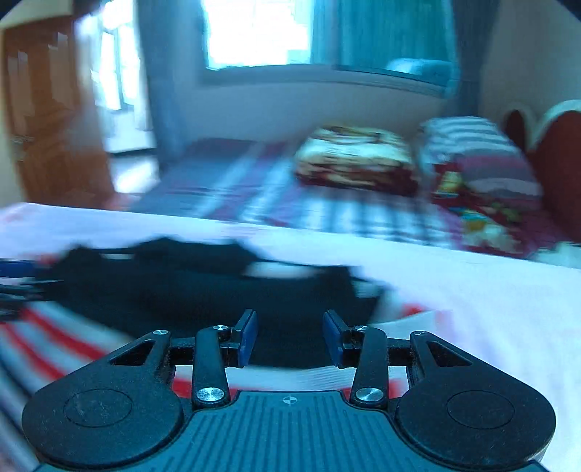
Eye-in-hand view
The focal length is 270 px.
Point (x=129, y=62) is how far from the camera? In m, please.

2.541 m.

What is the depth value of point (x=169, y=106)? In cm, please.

145.2 cm.

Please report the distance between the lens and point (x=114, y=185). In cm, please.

212.3 cm.

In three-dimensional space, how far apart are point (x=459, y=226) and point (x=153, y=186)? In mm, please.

1260 mm.

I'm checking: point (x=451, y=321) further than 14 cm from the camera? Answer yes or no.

Yes.

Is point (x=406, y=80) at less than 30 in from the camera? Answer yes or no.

No.

